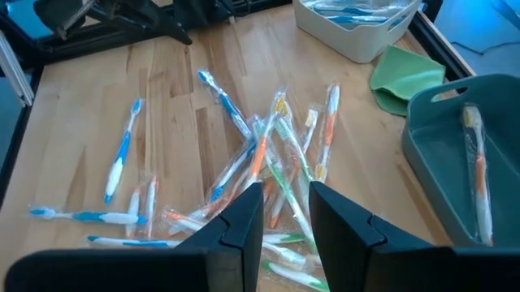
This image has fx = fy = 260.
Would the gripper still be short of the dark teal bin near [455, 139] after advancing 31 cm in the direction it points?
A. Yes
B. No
B
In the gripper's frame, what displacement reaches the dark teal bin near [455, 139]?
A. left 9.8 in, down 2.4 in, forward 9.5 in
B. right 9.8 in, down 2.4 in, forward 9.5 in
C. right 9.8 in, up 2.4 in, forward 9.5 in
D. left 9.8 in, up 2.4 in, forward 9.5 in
B
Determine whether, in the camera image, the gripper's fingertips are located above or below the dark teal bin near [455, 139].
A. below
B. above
A
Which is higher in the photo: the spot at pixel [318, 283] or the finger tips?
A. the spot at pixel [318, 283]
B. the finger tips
B
